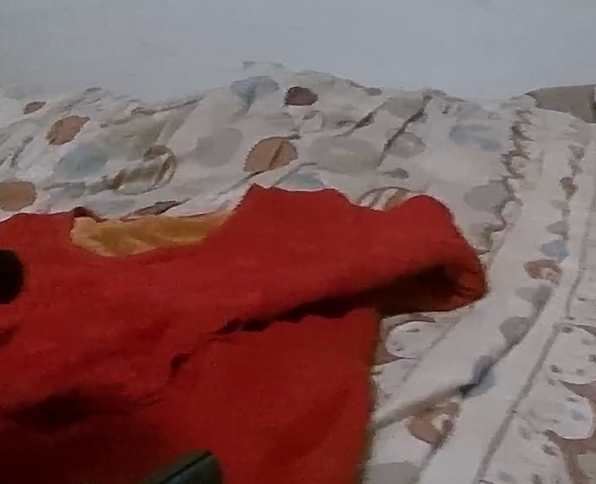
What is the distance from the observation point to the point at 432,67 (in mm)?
1508

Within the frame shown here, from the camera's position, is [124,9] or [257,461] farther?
[124,9]

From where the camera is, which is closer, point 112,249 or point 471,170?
point 112,249

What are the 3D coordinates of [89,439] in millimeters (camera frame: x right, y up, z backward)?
(-84, -74, -227)

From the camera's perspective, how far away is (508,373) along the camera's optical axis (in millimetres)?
267

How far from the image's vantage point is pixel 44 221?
1.807 feet

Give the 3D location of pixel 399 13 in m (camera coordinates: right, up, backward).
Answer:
(0.235, 0.581, -1.496)

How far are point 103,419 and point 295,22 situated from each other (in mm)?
1489

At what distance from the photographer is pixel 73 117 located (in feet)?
2.572

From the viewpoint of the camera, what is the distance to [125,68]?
5.763 ft

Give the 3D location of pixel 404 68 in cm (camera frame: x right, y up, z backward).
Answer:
(25.6, 44.4, -153.0)

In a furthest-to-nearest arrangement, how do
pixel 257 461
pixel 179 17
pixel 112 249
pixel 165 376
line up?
pixel 179 17 > pixel 112 249 > pixel 165 376 > pixel 257 461

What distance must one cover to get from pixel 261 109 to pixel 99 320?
1.588 ft

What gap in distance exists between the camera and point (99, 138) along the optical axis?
29.07 inches

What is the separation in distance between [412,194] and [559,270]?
0.688ft

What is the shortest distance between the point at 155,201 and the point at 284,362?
1.241ft

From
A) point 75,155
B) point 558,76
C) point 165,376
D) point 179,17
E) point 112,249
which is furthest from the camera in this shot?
point 179,17

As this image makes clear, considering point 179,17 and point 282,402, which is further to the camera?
point 179,17

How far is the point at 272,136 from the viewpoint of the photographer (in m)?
0.699

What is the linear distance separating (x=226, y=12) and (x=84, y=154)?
1.039 meters

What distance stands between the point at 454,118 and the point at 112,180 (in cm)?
41.6

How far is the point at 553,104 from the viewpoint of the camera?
1.202 metres

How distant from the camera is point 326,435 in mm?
215
